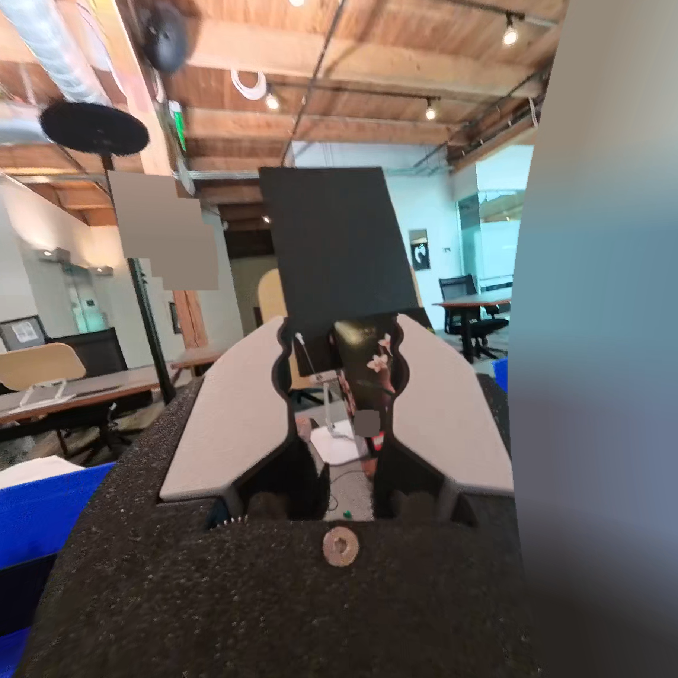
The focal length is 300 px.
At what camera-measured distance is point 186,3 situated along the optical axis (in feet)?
7.836

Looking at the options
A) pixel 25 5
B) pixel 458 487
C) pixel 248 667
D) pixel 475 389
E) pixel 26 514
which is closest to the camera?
pixel 248 667

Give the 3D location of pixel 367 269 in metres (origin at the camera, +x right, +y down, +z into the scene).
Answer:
(0.060, -0.148, 0.627)

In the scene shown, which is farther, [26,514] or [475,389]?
[26,514]

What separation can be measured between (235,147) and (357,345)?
5.321 m

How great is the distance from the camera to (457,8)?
2778 mm

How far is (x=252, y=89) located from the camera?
280.9 centimetres

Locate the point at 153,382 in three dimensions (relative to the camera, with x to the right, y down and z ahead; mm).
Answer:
(-1026, 237, 1668)

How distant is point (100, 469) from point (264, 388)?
0.515m

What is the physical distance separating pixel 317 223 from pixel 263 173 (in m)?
0.146

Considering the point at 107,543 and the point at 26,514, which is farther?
the point at 26,514

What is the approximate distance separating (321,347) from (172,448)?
49.8 cm

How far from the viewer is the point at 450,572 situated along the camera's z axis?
0.046m

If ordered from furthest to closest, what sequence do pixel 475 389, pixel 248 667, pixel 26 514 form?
pixel 26 514 → pixel 475 389 → pixel 248 667

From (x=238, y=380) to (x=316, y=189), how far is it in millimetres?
636

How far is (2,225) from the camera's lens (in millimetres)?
3632

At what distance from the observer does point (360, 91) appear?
373.5 centimetres

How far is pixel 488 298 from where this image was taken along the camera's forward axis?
2.641 m

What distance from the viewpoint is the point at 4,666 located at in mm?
293

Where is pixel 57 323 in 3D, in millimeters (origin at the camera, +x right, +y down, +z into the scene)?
(-3915, -234, 4205)

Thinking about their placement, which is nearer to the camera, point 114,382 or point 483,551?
point 483,551

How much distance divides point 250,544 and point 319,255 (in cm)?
59.0

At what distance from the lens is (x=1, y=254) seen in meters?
3.654
